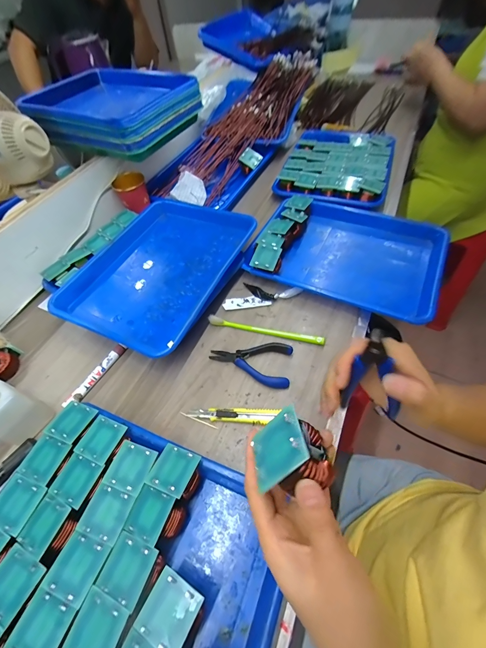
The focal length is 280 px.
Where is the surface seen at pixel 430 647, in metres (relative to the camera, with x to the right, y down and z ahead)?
(0.135, 0.234, 0.204)

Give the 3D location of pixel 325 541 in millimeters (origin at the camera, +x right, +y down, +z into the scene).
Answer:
(49, 129, 168)

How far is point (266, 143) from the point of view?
79.7 cm

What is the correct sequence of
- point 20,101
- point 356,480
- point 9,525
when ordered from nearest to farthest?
point 9,525, point 356,480, point 20,101

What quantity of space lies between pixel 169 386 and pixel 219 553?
0.214 meters

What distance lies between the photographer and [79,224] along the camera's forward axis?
59.5 cm

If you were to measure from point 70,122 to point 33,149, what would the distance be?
0.334 ft

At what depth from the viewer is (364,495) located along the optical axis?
420 mm

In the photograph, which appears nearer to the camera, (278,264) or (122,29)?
(278,264)

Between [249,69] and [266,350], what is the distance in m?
1.139

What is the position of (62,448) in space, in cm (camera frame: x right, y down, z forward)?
(-21.7, 14.9, 33.9)

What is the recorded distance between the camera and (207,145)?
2.711 ft

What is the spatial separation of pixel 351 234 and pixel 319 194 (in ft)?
0.426

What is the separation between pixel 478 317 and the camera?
128.3 cm

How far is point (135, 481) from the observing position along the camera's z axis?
12.19 inches

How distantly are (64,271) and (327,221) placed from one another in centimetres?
54.8

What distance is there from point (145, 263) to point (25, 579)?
0.451m

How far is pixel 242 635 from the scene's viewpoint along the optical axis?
0.878ft

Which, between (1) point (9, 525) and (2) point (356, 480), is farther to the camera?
(2) point (356, 480)

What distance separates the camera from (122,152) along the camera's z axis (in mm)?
564

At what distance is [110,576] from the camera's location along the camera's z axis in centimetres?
26.7

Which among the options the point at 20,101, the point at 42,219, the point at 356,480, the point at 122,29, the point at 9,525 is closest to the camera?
the point at 9,525
